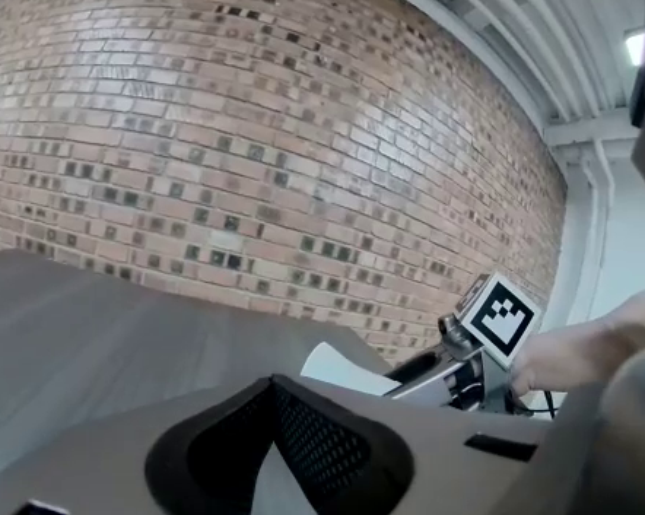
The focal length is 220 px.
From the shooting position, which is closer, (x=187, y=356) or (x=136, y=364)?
(x=136, y=364)

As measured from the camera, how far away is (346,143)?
0.760 m

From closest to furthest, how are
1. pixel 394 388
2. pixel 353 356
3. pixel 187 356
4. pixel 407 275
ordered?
pixel 394 388 < pixel 187 356 < pixel 353 356 < pixel 407 275

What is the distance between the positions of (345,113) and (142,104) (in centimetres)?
70.2

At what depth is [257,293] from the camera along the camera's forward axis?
28.38 inches

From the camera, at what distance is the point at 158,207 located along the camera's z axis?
558 mm

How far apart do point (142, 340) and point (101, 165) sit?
61.6cm

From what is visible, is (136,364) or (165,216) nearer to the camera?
(136,364)

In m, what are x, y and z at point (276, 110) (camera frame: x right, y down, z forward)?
(-0.135, -0.495, 0.649)

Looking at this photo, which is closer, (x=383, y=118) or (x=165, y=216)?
(x=165, y=216)

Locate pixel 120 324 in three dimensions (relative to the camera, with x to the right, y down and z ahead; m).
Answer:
(-0.386, 0.132, 0.304)

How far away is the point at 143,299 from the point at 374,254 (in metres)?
0.791

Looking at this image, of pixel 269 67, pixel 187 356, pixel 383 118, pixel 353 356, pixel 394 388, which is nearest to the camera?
pixel 394 388

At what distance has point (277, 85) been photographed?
0.637 meters

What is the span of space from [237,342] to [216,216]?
0.404 meters

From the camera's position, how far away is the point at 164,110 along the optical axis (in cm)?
51.3

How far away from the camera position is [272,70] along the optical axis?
0.620 meters

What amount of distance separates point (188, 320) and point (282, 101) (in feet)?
2.422

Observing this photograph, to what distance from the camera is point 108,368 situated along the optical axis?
0.661 feet

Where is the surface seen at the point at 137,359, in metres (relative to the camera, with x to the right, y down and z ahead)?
(-0.286, 0.165, 0.251)

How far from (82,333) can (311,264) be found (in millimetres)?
671

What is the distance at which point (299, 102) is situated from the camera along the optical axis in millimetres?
674

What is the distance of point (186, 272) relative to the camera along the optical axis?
0.620 m
